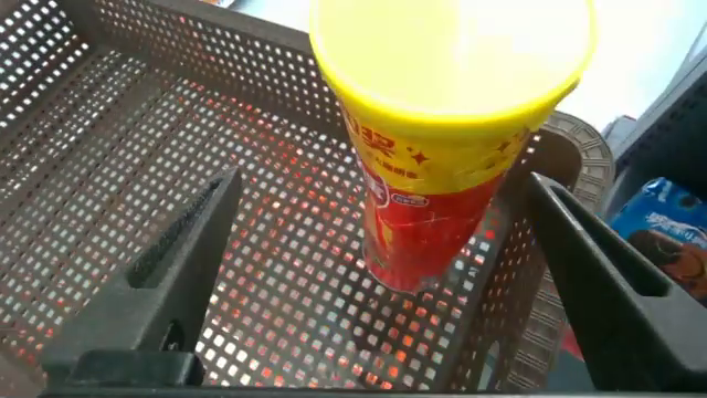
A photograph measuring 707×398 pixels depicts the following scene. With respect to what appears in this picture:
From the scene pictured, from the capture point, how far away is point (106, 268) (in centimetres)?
29.2

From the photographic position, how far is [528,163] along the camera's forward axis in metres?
0.240

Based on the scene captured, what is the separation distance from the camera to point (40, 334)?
271 mm

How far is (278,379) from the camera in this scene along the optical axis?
9.76 inches

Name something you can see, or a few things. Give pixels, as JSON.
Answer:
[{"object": "red chips can", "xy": [430, 210]}]
